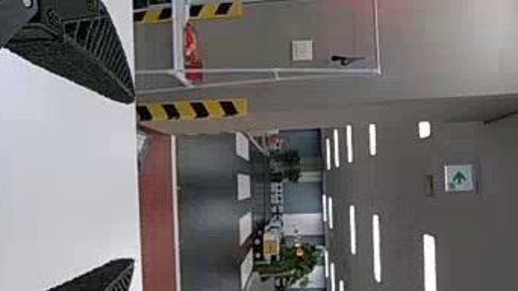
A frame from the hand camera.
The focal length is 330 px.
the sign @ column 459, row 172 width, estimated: 0.23 m
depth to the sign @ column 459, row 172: 2.81 m
